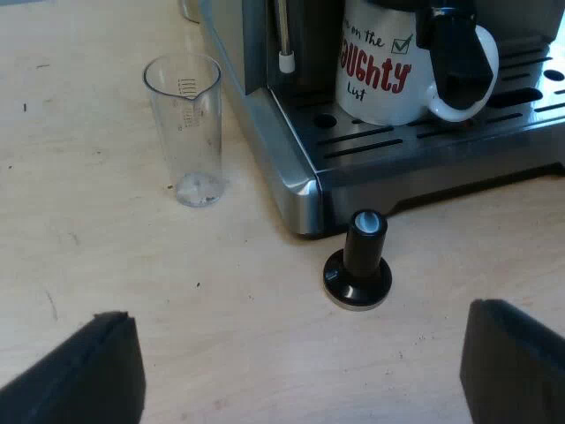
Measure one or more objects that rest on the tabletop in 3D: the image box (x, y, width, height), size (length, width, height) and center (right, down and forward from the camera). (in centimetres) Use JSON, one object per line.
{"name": "black coffee tamper", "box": [323, 210, 69, 101], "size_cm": [4.7, 3.6, 6.9], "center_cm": [5.3, 3.4, 36.3]}

